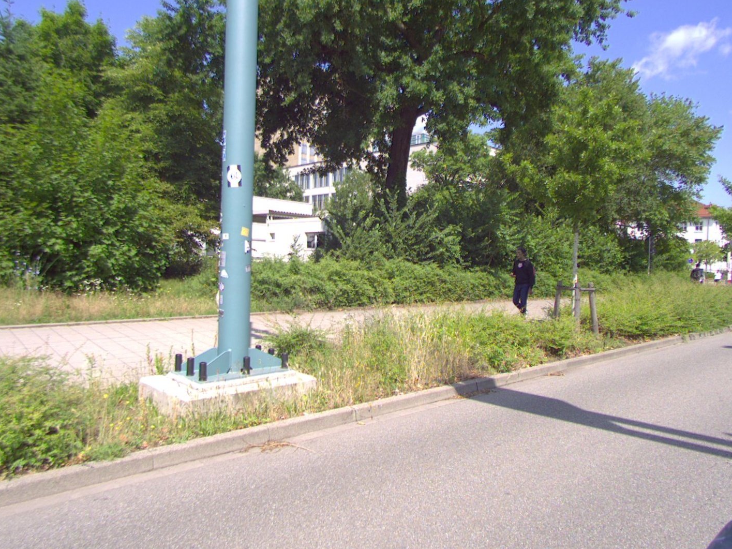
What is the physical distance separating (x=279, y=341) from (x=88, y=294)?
282 inches

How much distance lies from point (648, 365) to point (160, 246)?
1148 cm

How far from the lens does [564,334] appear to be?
8.66 meters

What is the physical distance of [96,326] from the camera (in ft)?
29.2

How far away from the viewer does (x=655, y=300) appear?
1185 centimetres

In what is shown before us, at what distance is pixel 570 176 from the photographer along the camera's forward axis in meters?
9.14

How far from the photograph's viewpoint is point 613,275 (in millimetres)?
24626

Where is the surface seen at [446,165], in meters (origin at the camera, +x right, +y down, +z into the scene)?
(7.96, -10.51, 51.70)

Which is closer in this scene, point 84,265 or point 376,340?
point 376,340

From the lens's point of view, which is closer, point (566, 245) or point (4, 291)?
point (4, 291)

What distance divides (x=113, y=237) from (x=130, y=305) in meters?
3.34

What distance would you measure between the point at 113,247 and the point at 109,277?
0.72m

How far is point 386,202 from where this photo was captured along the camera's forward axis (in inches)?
737

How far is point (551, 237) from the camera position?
2328 cm

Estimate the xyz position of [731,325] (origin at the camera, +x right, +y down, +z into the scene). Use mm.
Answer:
(9286, 1244, 13723)

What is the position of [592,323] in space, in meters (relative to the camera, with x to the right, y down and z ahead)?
(4.57, 0.96, 10.74)

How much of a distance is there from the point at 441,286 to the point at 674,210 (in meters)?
23.9

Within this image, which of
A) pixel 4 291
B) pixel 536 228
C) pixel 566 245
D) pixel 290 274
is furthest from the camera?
pixel 566 245

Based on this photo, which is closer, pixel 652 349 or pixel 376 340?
pixel 376 340

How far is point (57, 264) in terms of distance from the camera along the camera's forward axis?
11.9 metres

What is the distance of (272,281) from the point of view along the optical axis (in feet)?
41.4

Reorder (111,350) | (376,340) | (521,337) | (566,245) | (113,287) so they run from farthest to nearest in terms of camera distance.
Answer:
(566,245) > (113,287) > (521,337) > (111,350) > (376,340)

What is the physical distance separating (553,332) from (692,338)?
510 centimetres
